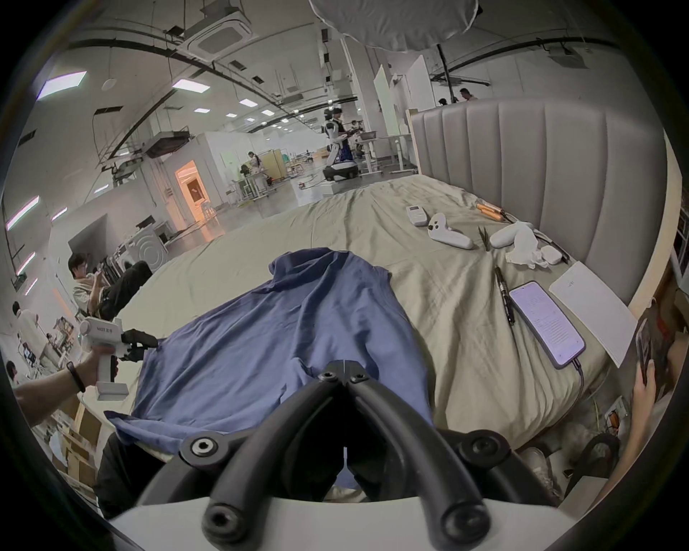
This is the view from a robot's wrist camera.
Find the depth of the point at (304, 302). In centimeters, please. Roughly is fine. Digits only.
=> 39
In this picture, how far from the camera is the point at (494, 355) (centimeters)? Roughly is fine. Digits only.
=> 21
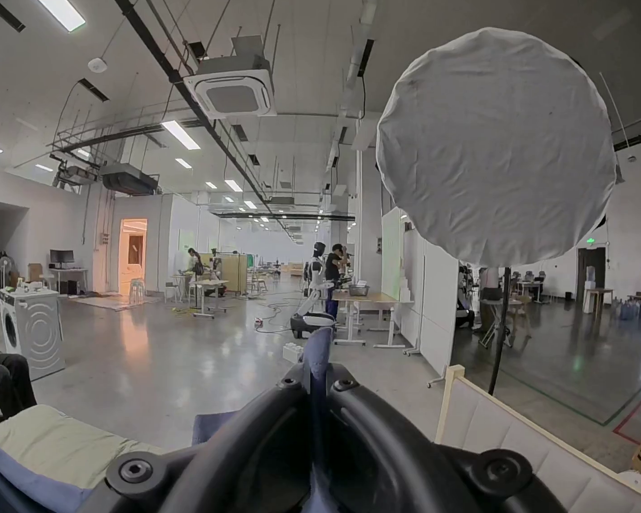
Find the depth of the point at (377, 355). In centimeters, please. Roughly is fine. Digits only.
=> 325
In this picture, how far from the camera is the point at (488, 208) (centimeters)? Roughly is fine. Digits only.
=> 73
